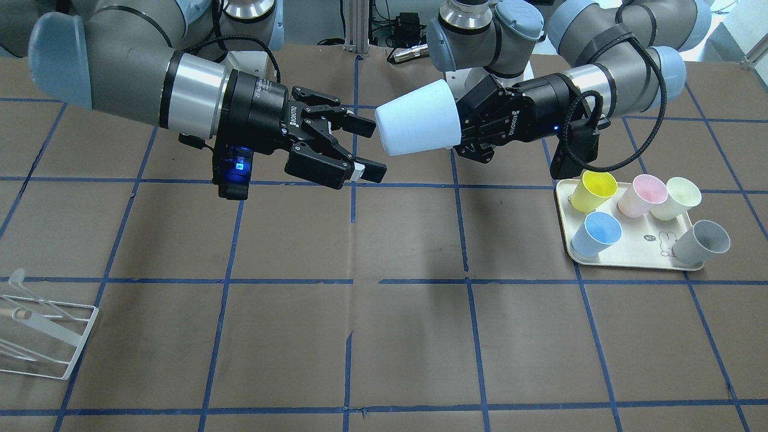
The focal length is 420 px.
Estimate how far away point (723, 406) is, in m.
0.766
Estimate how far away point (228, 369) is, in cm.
75.7
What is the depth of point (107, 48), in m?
0.356
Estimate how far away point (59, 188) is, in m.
0.930
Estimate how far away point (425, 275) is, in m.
0.865
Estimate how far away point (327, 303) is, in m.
0.827
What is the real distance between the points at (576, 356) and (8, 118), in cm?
140.1
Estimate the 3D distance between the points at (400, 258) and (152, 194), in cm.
57.3
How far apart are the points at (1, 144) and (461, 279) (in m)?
1.104
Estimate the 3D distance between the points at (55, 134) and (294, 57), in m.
0.612
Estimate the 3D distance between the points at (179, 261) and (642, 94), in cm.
85.0
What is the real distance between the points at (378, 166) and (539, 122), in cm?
20.4
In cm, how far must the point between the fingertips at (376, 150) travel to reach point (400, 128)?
4.3
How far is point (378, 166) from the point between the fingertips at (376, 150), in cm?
5.1
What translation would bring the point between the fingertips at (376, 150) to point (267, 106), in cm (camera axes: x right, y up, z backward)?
-10.4, 2.9, 8.3
